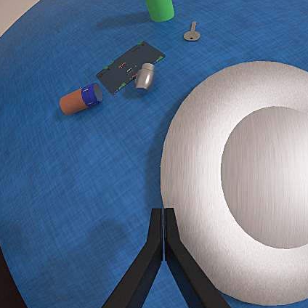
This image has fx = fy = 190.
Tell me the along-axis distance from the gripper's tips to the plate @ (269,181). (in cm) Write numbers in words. Four centimetres.
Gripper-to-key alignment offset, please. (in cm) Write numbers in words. Right four centimetres; up sixteen centimetres.
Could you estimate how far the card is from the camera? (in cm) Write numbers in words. Twenty-two centimetres.
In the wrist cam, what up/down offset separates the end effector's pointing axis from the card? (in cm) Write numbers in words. Up eleven centimetres.
